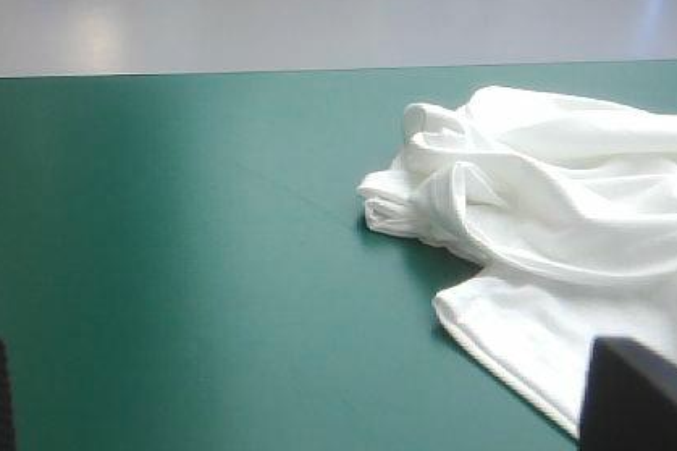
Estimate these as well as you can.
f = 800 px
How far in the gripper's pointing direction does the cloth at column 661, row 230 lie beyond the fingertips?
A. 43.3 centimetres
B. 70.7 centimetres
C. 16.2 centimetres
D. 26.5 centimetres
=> D
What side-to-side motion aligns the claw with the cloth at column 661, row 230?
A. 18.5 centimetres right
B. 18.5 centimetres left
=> A
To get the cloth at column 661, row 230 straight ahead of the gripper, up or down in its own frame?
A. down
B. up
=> A
